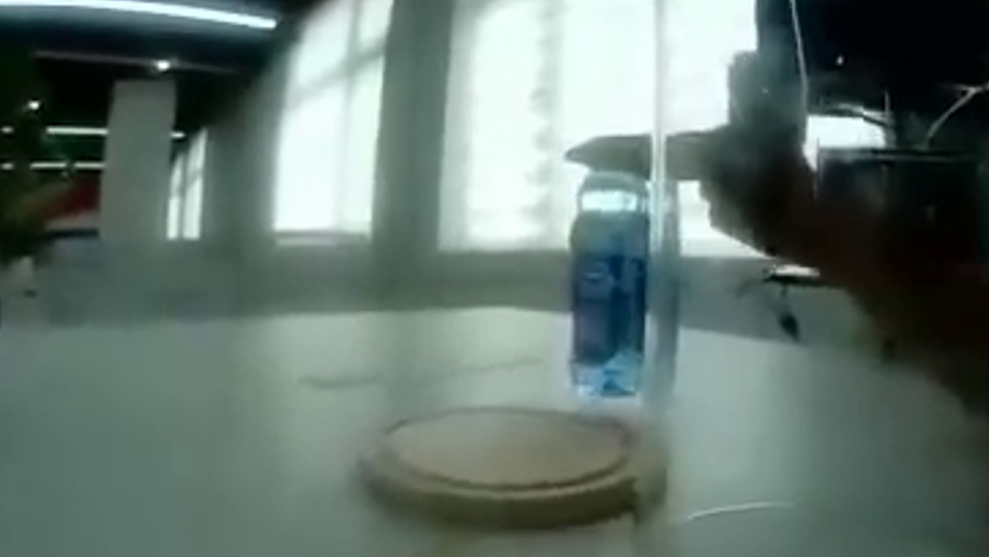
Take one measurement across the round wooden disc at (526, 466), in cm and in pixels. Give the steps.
Physical size ≈ 15.2 cm
Edges: (364, 466), (646, 466)
Size in pixels = 646 - 364 = 282 px
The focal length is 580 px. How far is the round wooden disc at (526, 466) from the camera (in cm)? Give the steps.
Depth = focal length × physical size / size in pixels = 580 × 15.2 / 282 = 31.3 cm
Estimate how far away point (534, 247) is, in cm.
201.9
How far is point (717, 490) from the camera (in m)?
0.31
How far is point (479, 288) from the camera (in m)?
2.24
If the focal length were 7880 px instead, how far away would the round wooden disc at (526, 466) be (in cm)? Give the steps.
Depth = focal length × physical size / size in pixels = 7880 × 15.2 / 282 = 424.7 cm
